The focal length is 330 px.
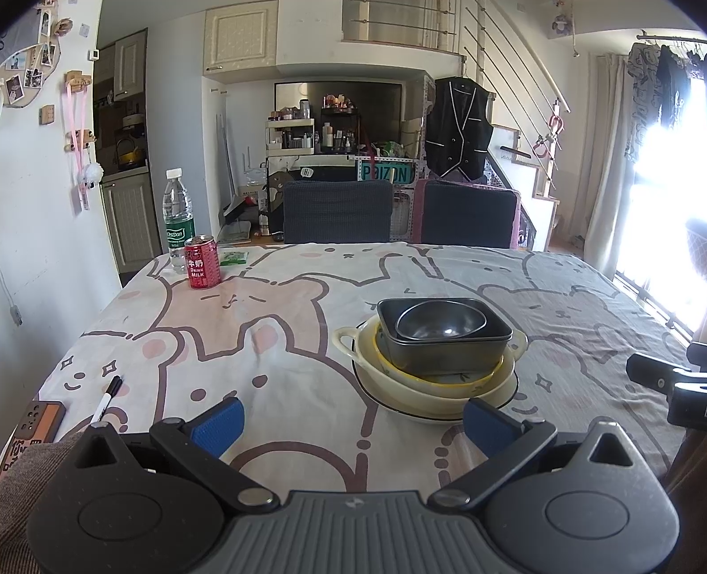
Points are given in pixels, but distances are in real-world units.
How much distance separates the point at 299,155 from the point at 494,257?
1730mm

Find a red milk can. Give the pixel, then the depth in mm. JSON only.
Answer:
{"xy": [202, 262], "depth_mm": 573}

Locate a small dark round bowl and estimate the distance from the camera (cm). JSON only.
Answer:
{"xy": [439, 325], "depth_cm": 37.8}

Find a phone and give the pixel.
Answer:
(36,421)

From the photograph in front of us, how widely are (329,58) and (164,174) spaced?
4.392 feet

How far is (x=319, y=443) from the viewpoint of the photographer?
0.302 metres

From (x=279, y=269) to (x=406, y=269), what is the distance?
262 mm

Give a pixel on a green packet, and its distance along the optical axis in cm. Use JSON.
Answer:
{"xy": [234, 257], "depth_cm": 73.1}

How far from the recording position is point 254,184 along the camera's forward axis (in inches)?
97.31

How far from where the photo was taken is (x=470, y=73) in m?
1.817

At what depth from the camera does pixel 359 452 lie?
29.4cm

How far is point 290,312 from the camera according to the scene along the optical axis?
0.526 meters

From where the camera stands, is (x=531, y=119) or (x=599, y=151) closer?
(x=531, y=119)

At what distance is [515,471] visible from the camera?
6.2 cm

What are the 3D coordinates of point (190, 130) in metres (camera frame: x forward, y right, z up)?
(1.847, -1.068, 1.071)

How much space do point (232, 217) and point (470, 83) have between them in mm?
1972

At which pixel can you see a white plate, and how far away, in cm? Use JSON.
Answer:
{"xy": [412, 410], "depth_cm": 29.4}

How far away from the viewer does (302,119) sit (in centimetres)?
202.8

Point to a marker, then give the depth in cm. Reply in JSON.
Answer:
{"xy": [106, 399], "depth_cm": 32.1}

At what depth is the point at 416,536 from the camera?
4.5 centimetres

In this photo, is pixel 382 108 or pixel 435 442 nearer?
pixel 435 442

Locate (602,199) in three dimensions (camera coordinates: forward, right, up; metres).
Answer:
(2.292, 2.212, 0.860)

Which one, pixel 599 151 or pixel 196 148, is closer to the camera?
pixel 196 148
